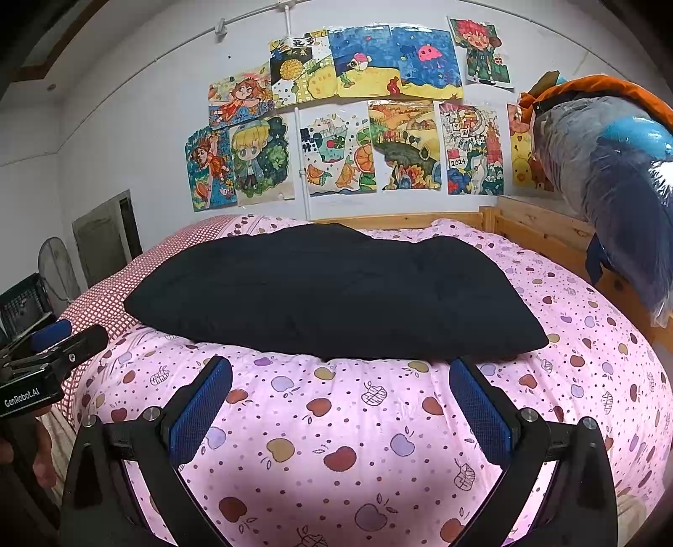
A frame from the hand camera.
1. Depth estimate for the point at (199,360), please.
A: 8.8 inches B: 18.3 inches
A
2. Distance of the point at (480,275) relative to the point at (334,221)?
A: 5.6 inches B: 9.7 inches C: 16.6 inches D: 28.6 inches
D
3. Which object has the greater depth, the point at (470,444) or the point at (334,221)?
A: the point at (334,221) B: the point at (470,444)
A
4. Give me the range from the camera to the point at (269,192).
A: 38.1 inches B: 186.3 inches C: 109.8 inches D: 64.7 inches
A
